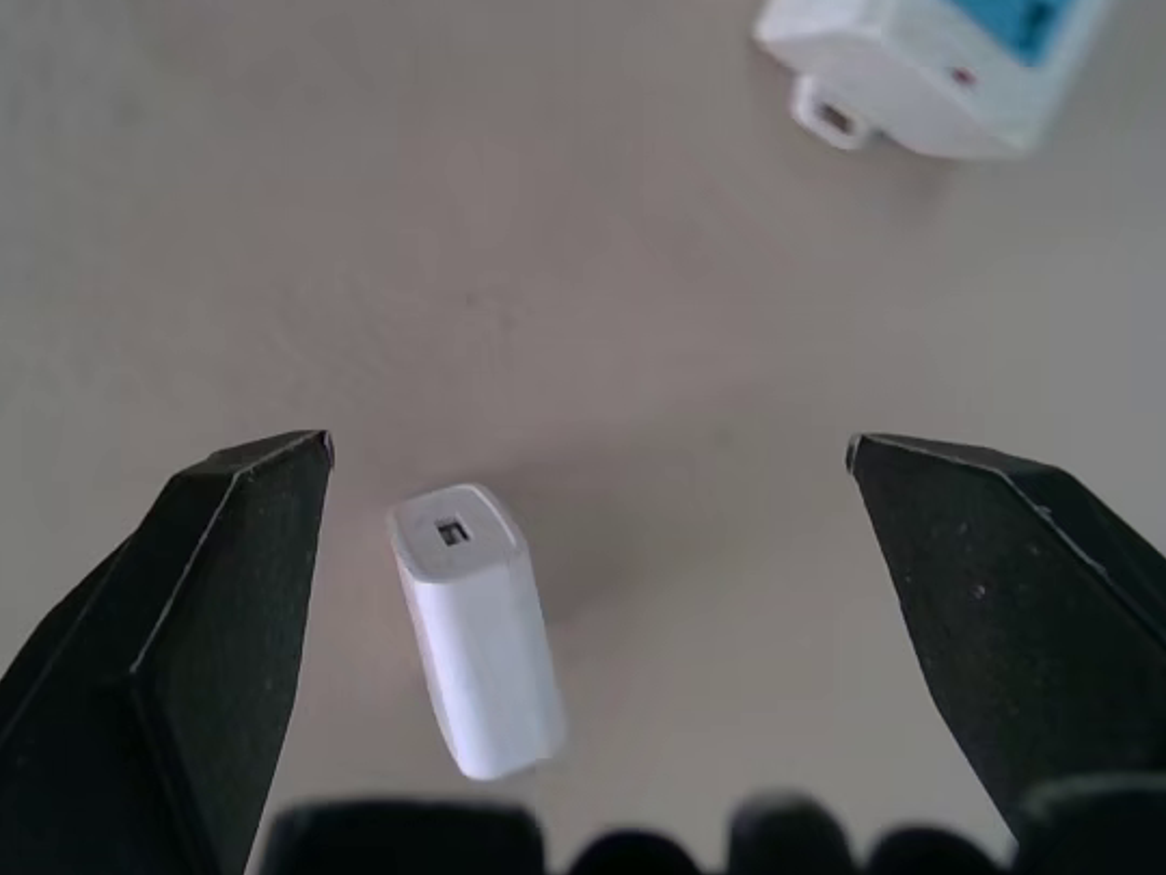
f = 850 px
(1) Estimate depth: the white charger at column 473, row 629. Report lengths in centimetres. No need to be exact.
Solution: 16
